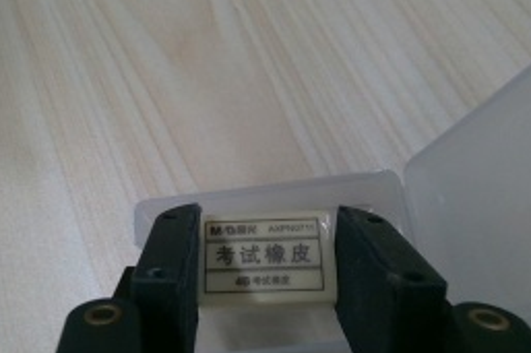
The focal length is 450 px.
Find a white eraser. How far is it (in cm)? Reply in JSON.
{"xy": [267, 259], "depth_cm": 9.4}
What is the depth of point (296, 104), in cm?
15.2
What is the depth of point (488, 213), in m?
0.133
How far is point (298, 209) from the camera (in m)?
0.139
